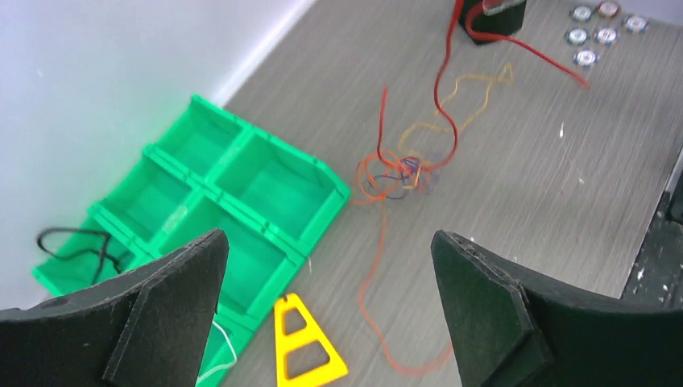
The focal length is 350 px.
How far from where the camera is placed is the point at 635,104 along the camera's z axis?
0.547 m

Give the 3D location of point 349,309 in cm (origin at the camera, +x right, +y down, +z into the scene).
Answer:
(1.2, 16.2, 49.2)

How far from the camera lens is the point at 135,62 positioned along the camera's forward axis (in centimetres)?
53.4

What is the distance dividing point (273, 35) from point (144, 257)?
19.97 inches

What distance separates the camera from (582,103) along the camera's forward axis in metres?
0.562

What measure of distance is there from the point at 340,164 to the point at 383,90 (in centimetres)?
16.6

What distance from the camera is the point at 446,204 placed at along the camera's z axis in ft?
1.740

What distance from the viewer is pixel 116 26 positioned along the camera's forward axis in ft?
1.603

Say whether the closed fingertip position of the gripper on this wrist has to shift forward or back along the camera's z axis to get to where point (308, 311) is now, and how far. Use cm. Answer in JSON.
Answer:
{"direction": "forward", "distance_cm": 33.5}

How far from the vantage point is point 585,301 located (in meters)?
0.069

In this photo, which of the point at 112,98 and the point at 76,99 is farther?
the point at 112,98

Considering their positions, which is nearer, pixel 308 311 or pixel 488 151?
pixel 308 311

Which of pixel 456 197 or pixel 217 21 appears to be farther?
pixel 217 21

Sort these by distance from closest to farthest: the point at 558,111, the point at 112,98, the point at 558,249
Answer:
the point at 558,249, the point at 112,98, the point at 558,111

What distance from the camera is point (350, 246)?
52.8cm

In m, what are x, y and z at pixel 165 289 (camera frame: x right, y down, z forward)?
(-0.047, 0.025, 0.092)

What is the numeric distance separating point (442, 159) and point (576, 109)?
0.233 metres

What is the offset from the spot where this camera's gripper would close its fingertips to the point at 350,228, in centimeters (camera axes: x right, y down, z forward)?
(1.8, 3.5, 39.0)

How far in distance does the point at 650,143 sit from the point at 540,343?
624mm

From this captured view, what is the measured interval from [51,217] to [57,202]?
26mm

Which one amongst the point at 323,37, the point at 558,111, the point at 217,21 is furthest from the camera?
the point at 323,37

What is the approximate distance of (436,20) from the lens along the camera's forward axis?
680 mm

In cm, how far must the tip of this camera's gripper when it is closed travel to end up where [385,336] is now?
37.1

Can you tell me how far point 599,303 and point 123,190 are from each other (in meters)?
0.672

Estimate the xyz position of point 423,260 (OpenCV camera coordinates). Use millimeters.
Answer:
(118, 95, 503)

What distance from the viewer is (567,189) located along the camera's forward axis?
1.675ft

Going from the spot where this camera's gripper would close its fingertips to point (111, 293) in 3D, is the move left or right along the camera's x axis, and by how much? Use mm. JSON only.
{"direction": "left", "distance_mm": 50}
